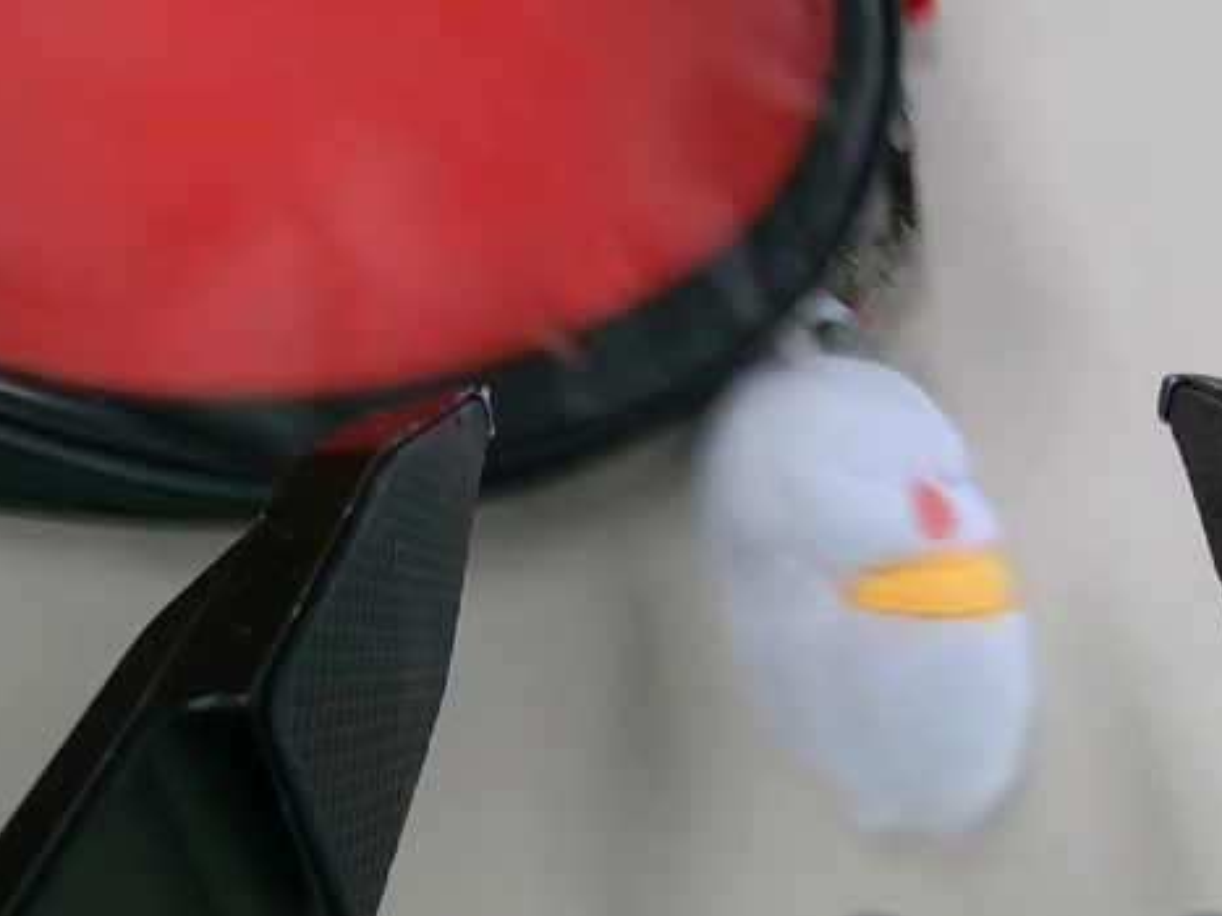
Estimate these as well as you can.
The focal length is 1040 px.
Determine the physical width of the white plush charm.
Approx. 48 mm.

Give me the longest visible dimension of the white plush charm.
Approx. 82 mm.

